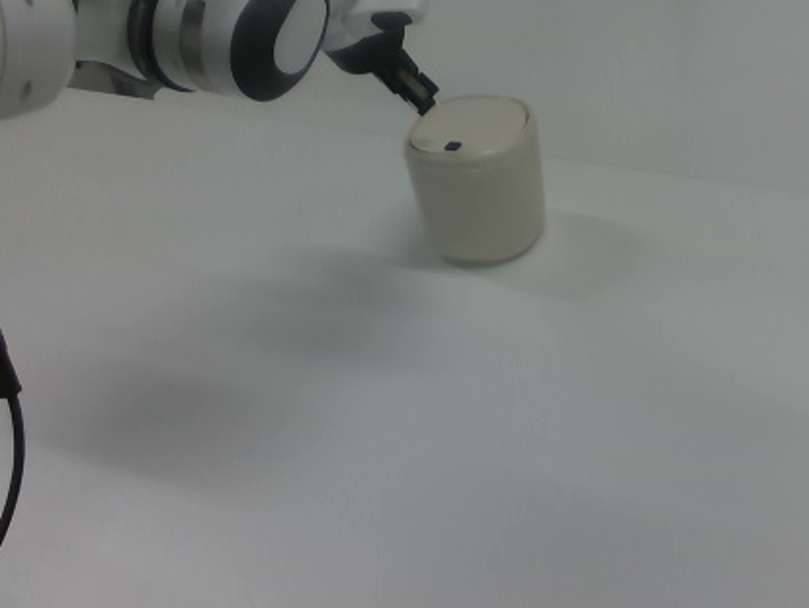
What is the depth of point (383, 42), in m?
1.034
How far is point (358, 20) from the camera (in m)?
0.977
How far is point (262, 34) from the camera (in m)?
0.868
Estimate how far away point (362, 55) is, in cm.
103.1
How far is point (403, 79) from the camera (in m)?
1.073
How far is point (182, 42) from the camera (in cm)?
88.1
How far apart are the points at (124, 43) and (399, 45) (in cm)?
24.5
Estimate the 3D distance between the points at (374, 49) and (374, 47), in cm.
0.2
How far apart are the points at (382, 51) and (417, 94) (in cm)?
5.8
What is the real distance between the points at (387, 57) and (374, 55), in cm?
1.5
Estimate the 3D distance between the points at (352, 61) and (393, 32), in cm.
4.4
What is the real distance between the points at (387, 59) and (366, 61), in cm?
2.1
